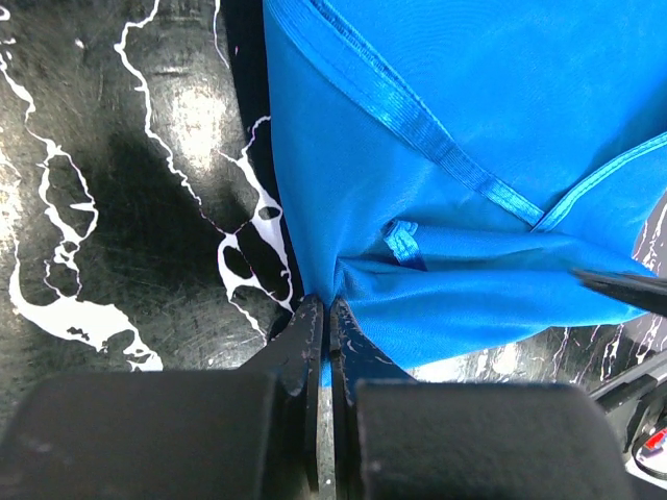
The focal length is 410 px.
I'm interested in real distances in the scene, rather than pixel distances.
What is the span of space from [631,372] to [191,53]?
427 mm

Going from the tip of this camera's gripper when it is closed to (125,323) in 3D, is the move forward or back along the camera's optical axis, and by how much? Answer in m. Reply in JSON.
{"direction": "back", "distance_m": 0.024}

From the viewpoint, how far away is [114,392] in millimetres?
33

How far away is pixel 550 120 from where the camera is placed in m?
0.187

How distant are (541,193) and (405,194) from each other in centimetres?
8.9

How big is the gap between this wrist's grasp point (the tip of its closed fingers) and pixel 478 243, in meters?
0.076

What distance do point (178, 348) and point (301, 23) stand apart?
109 millimetres

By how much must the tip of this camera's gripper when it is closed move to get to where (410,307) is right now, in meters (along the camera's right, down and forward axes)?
(0.033, 0.003, 0.018)

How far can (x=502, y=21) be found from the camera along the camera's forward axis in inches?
6.04

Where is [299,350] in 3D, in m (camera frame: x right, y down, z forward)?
(-0.008, 0.022, 0.094)

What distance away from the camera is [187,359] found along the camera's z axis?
14.0 cm

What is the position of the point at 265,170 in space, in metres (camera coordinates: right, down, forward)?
(-0.022, -0.026, 0.129)

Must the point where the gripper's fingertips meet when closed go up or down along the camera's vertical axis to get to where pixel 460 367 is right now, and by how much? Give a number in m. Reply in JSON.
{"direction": "down", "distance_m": 0.044}

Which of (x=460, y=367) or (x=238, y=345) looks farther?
(x=460, y=367)

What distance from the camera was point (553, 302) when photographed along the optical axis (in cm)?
20.8

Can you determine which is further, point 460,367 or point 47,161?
point 460,367

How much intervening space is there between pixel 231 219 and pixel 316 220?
2.7cm

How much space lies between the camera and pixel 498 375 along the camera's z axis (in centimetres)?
25.1

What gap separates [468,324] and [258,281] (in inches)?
3.90

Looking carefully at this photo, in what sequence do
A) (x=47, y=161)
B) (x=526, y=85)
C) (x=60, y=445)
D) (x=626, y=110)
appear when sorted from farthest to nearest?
(x=626, y=110) > (x=526, y=85) > (x=47, y=161) > (x=60, y=445)

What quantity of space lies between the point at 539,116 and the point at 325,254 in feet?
0.400

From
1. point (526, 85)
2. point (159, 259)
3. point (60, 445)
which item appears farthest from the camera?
point (526, 85)

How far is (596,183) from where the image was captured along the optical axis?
216mm

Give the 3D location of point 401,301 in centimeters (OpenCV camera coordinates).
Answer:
(2.7, 1.9, 16.4)

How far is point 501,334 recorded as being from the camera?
19.9 cm

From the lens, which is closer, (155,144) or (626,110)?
(155,144)

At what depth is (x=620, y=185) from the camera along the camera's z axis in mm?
227
